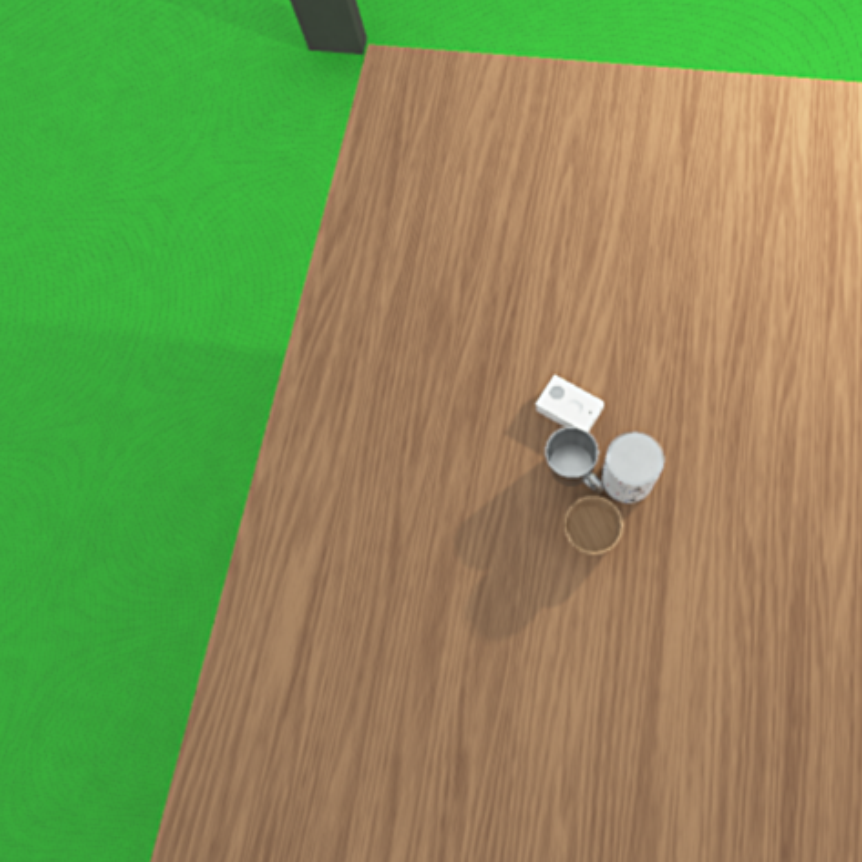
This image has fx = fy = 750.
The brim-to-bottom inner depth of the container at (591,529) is 4 centimeters.
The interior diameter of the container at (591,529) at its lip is 7 centimeters.
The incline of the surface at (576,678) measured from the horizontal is 0 deg.
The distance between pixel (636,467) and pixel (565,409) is 17 centimeters.
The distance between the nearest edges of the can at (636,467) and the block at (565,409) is 5 centimeters.
